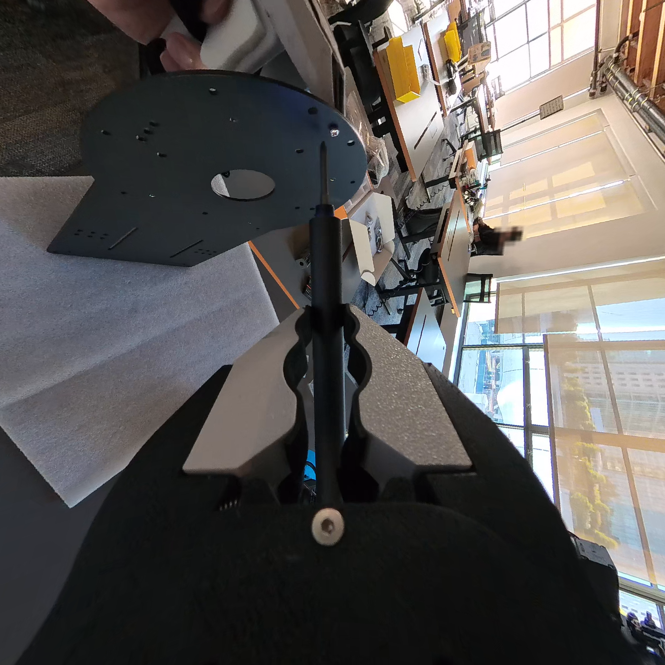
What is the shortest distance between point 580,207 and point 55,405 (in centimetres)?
680.2

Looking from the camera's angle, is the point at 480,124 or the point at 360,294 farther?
the point at 480,124

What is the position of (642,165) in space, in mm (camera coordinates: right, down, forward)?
(5213, -2814, 4689)

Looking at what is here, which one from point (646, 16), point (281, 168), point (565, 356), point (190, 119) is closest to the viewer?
point (190, 119)

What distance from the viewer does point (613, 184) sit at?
15.654 ft

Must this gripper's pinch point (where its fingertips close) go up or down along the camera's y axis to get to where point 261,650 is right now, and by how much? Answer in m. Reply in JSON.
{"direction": "down", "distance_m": 0.056}

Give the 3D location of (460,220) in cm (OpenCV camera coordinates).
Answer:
(139.6, -122.2, 304.3)

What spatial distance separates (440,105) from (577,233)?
10.823 ft

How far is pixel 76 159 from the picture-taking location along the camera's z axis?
1.086 m

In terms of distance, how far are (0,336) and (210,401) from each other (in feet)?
0.916

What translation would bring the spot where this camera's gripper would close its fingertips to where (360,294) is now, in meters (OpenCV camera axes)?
(0.273, -0.352, 2.559)

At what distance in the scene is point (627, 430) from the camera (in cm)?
278.0

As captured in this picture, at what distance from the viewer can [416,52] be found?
2.113 m

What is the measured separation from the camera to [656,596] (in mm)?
2087

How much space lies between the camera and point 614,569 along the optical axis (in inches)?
8.13

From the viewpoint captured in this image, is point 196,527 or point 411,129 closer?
point 196,527

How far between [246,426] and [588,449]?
3994 mm

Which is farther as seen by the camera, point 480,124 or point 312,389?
point 480,124

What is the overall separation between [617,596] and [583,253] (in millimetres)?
5447

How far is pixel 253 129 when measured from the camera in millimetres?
130

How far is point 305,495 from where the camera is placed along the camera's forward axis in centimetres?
35.8

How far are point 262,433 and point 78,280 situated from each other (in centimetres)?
31.0

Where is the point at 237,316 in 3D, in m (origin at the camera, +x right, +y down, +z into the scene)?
(-0.138, -0.024, 0.404)

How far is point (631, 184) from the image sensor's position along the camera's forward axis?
14.959 ft

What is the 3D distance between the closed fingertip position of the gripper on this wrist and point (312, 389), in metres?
0.393

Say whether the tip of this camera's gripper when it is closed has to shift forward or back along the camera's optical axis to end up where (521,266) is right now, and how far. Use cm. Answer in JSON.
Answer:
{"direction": "forward", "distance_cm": 439.3}

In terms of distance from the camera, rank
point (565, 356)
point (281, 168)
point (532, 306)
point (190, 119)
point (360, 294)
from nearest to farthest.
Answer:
1. point (190, 119)
2. point (281, 168)
3. point (360, 294)
4. point (565, 356)
5. point (532, 306)
